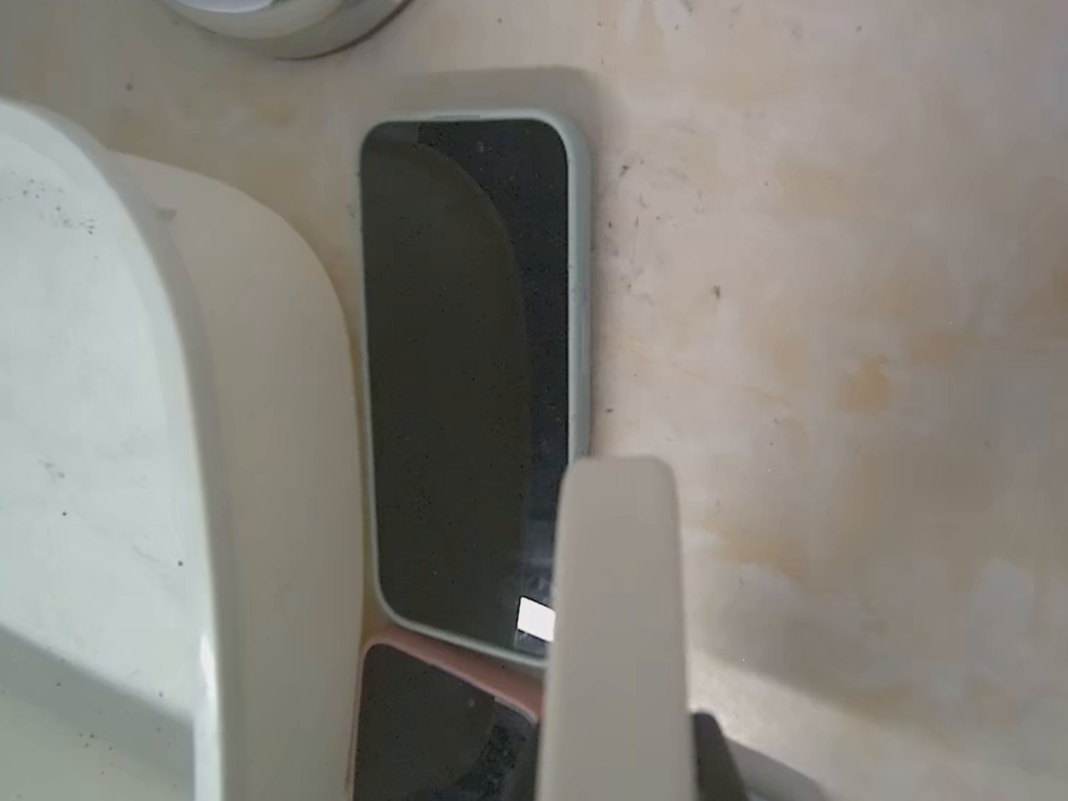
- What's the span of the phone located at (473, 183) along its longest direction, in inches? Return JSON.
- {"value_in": 5.9}
